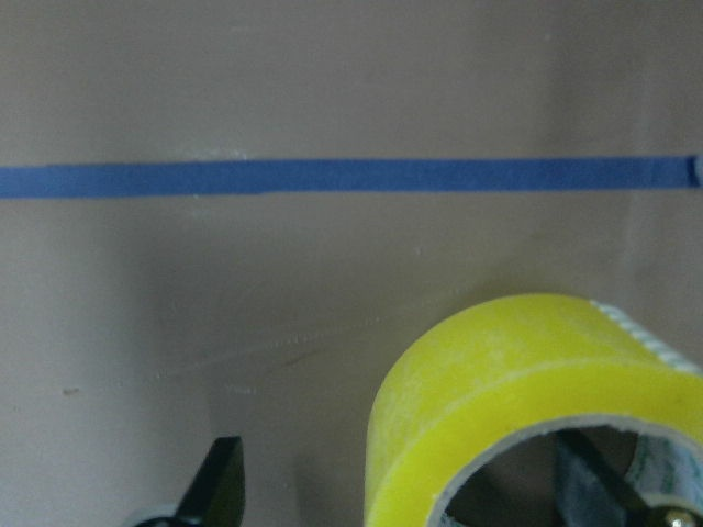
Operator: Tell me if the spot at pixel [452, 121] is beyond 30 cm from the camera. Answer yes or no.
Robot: no
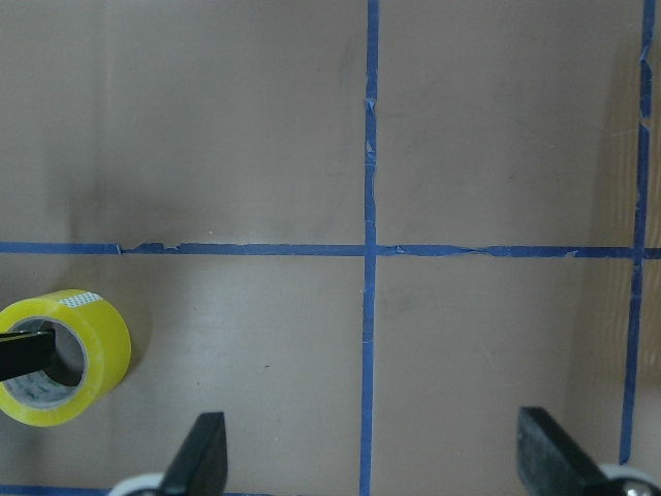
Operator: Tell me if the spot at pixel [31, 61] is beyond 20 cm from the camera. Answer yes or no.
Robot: yes
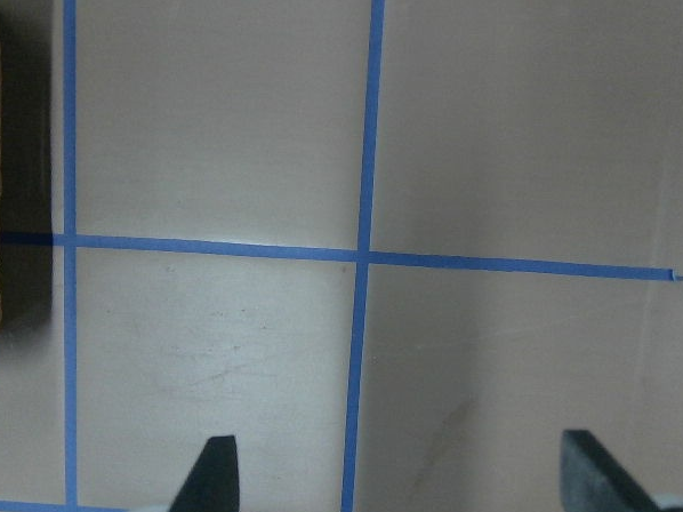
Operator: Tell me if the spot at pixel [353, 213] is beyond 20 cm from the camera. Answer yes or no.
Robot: yes
